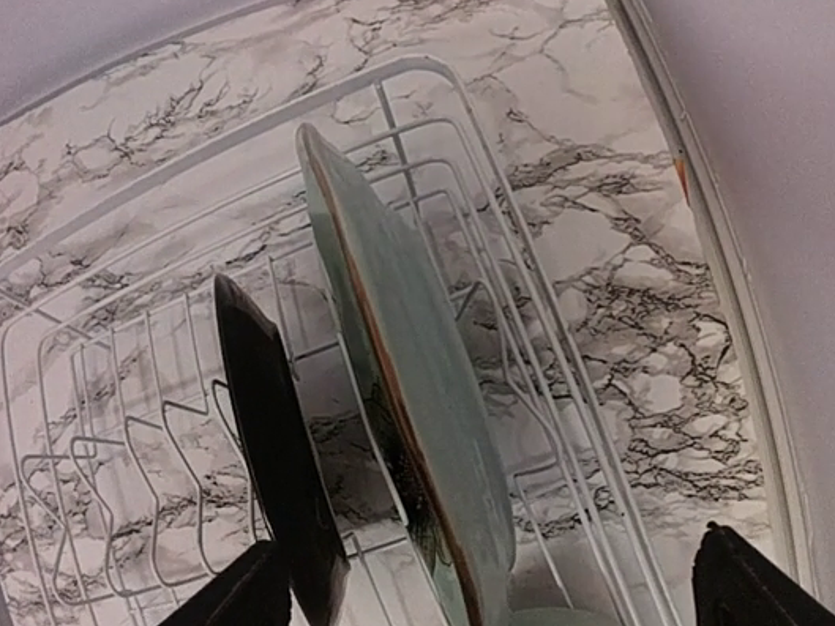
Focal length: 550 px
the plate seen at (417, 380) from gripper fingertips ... 3.9 cm
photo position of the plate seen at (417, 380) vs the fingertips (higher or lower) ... higher
